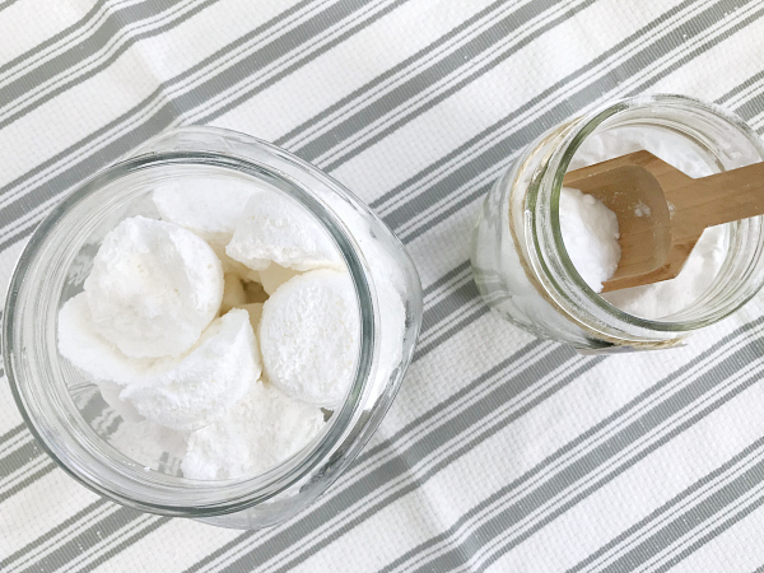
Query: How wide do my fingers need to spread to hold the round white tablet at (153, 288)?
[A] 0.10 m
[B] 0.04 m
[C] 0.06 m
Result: B
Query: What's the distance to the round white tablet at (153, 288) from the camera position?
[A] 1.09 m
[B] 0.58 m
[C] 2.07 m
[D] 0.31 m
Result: D
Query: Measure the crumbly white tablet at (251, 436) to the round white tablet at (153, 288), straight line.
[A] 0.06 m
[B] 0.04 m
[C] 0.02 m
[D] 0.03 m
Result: A
